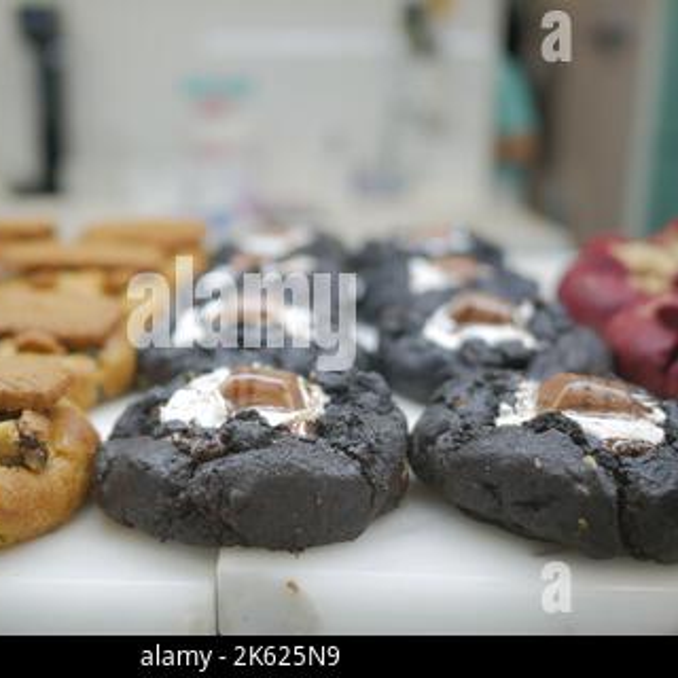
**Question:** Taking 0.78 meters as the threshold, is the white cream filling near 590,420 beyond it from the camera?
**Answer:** no

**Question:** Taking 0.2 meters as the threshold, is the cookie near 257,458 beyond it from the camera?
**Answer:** yes

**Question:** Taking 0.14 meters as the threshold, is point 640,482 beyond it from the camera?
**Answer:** yes

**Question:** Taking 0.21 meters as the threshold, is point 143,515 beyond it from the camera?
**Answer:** yes

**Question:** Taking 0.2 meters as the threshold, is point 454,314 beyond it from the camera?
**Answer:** yes

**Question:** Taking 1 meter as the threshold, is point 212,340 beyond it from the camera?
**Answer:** no

